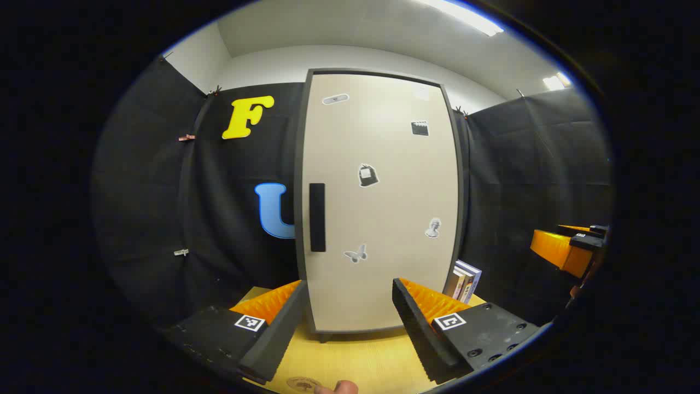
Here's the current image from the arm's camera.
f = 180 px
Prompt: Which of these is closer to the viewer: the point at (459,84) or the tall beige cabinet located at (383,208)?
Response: The tall beige cabinet located at (383,208)

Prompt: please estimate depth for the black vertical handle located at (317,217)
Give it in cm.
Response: About 31.8 cm

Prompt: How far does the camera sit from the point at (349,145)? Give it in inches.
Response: About 13.6 in

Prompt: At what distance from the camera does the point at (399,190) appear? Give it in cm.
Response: About 34.5 cm

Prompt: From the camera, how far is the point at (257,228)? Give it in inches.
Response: About 31.5 in

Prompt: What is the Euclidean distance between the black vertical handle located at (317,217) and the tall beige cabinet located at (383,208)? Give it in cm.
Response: About 13.1 cm

